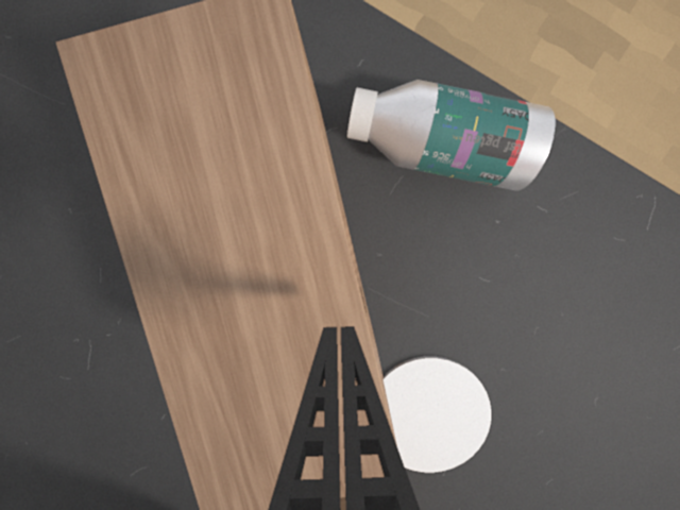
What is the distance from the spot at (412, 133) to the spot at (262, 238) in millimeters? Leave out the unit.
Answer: 122
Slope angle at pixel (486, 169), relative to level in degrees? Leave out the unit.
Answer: 52
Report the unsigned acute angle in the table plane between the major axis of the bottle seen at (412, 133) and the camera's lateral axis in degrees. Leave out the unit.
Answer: 12
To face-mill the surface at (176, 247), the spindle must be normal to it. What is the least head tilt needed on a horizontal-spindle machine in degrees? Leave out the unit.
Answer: 90
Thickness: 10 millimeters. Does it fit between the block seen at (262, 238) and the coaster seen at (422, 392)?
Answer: Yes
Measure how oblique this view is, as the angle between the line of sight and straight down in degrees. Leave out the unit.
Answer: 7
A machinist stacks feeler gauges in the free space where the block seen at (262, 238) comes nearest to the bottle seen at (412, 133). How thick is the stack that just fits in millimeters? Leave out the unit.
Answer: 13
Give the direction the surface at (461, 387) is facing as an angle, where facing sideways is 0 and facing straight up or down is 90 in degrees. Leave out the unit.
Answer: 90
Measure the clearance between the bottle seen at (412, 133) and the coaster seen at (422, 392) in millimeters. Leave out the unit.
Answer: 130
